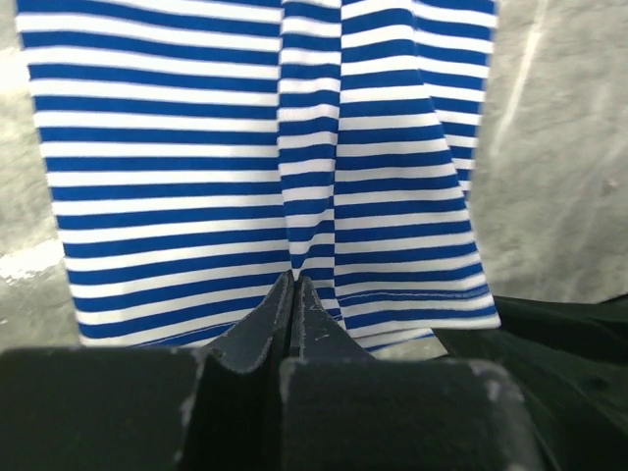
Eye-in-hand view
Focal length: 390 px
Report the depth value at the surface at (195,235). 5.9 inches
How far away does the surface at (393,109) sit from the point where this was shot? 5.9 inches
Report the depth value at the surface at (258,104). 5.7 inches
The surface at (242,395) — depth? 1.8 inches
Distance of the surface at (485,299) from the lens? 6.8 inches
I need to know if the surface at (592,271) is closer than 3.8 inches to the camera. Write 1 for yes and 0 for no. 0
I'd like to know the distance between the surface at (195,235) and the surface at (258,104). 2.2 inches
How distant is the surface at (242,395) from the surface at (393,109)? 5.2 inches
